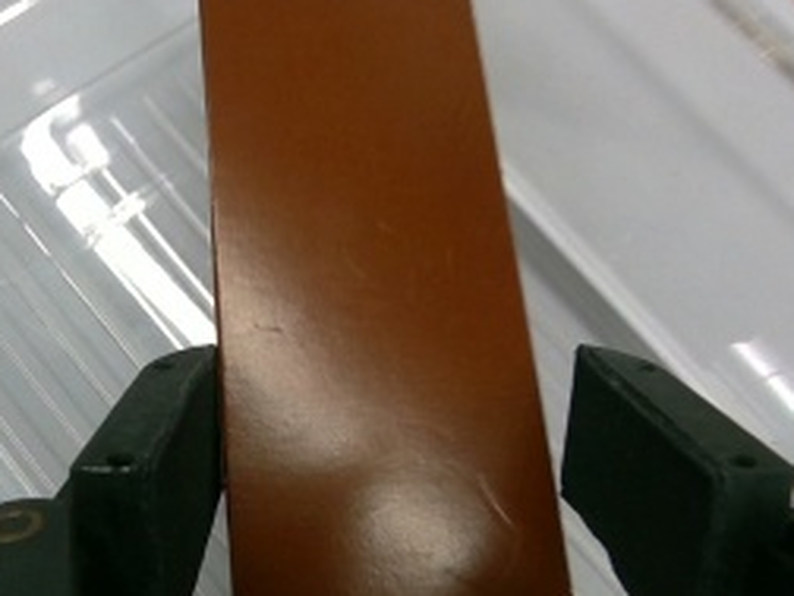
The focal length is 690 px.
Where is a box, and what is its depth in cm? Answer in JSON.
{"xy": [363, 212], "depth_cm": 9.8}
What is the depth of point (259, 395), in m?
0.090
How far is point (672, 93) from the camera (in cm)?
19.1
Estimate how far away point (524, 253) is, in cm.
17.4
